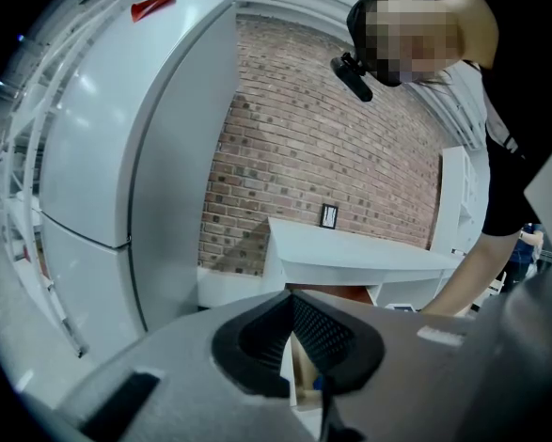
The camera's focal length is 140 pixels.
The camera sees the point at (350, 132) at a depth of 32.4 inches.
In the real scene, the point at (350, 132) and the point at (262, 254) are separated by 40.7 inches, point to point.
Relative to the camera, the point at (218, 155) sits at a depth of 29.8 inches.
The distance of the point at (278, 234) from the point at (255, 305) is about 13.8 inches.
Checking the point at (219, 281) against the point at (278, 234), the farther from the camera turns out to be the point at (219, 281).
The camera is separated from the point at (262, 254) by 34.3 inches.
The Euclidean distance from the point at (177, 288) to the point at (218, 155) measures 28.0 inches.
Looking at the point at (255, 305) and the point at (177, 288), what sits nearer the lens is the point at (255, 305).
